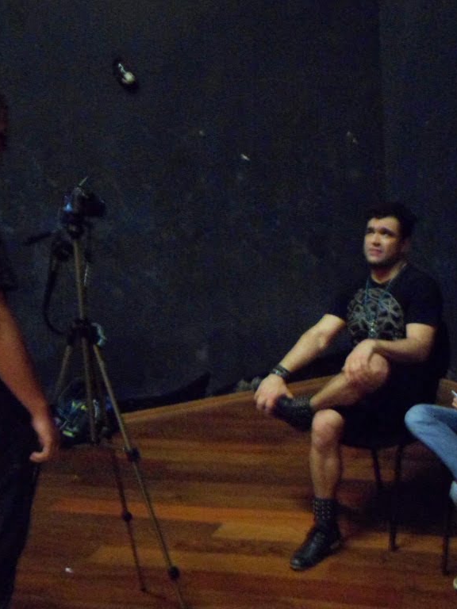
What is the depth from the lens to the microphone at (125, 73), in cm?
480.3
